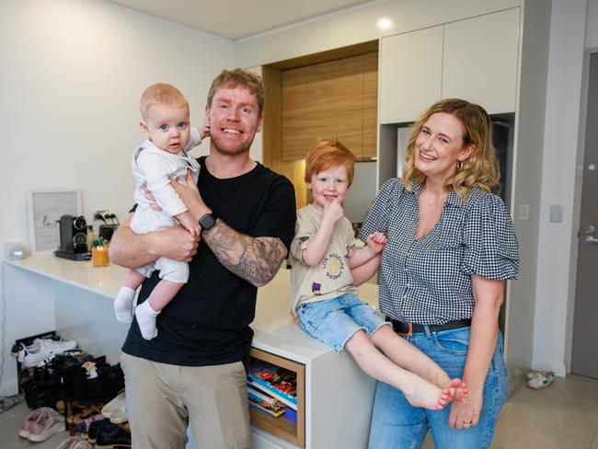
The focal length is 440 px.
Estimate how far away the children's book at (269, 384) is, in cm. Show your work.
Edges: (251, 358), (295, 410)
Actual span across the view ≈ 22.7 cm
Apparent span = √((295 − 251)² + (410 − 358)²) = 68 px
Distance from the camera = focal length × actual span / apparent span = 440 × 22.7 / 68 = 146.9 cm
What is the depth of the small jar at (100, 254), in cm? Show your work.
Edges: (99, 238), (100, 267)
Actual span across the view ≈ 16.9 cm
Apparent span = √((100 − 99)² + (267 − 238)²) = 29 px
Distance from the camera = focal length × actual span / apparent span = 440 × 16.9 / 29 = 256.4 cm
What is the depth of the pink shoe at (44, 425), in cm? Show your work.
Edges: (30, 425), (65, 425)
Actual span across the view ≈ 19.0 cm
Apparent span = 65 − 30 = 35 px
Distance from the camera = focal length × actual span / apparent span = 440 × 19.0 / 35 = 238.9 cm
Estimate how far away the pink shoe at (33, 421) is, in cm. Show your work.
Edges: (41, 407), (25, 439)
Actual span across the view ≈ 20.0 cm
Apparent span = √((41 − 25)² + (439 − 407)²) = 36 px
Distance from the camera = focal length × actual span / apparent span = 440 × 20.0 / 36 = 244.4 cm
